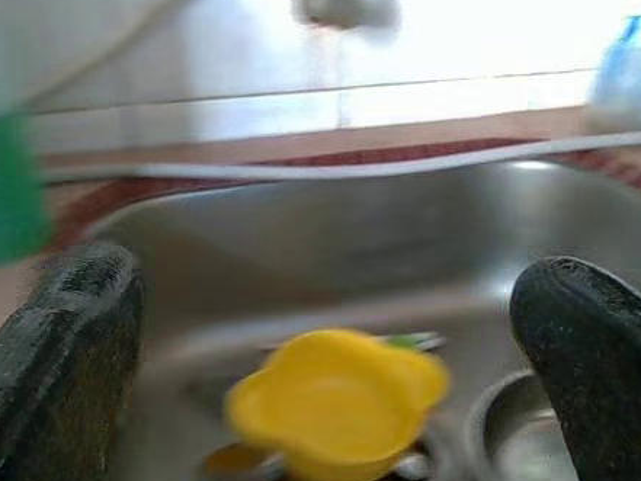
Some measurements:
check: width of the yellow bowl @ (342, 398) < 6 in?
Yes
